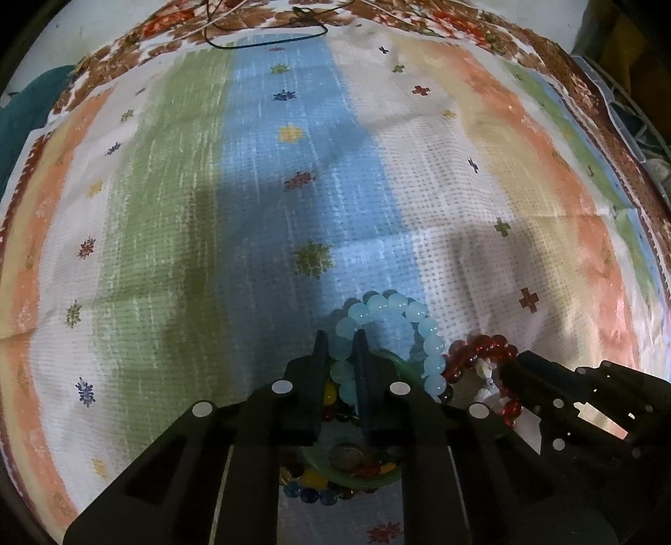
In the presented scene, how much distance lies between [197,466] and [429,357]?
0.116 meters

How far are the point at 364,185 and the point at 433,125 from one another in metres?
0.098

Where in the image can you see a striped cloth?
[293, 188]

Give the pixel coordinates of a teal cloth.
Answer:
[25, 122]

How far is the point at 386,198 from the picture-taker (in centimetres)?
15.7

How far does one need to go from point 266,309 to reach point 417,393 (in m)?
0.088

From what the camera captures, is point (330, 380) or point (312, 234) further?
point (312, 234)

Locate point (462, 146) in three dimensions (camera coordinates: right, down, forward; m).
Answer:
(0.104, -0.111, 0.182)

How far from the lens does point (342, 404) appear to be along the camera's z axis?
0.396 ft

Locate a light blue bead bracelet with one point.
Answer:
(432,348)

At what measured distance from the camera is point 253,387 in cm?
12.0

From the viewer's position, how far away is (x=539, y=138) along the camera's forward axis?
0.224 meters

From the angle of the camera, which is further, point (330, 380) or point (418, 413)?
point (330, 380)

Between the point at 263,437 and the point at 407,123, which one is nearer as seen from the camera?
the point at 263,437

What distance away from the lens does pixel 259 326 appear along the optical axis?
0.129 m

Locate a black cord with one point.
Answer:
(268, 40)

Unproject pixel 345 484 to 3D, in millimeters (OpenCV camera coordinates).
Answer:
(2, 98, 92)

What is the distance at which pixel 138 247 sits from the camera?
0.136m

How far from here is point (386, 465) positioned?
10.8 cm

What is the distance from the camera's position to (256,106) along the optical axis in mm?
184

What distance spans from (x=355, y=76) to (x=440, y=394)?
11.47 inches
